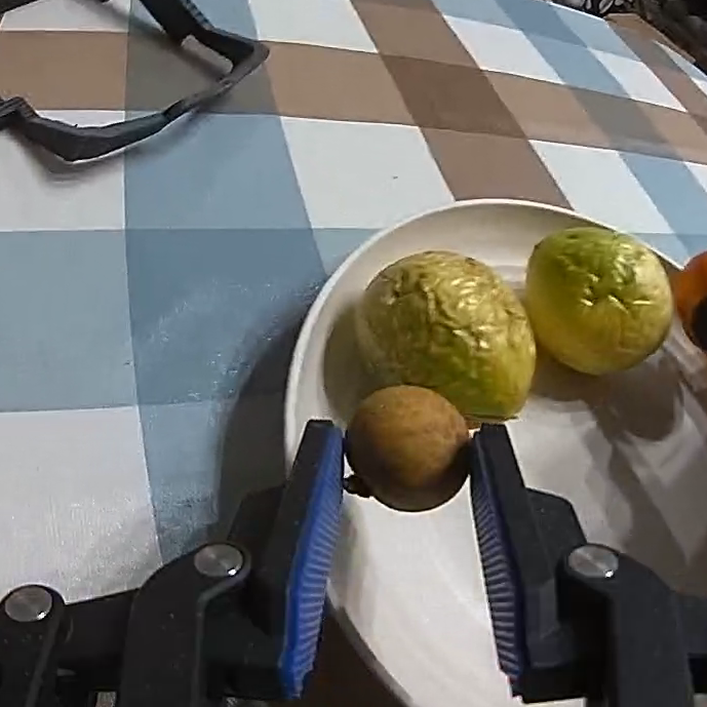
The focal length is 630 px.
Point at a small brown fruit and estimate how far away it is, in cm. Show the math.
Location: (408, 447)
Edges: (400, 511), (412, 386)
Apparent size = sqrt((412 - 400)**2 + (511 - 386)**2) = 126 px
Actual size ~ 2.6 cm
Depth = focal length * actual size / apparent size = 630 * 2.6 / 126 = 13.0 cm
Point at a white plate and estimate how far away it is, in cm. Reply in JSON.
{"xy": [427, 626], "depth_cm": 13.9}
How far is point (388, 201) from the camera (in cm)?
24.5
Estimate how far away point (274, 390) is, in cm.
17.5
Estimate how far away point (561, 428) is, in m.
0.195
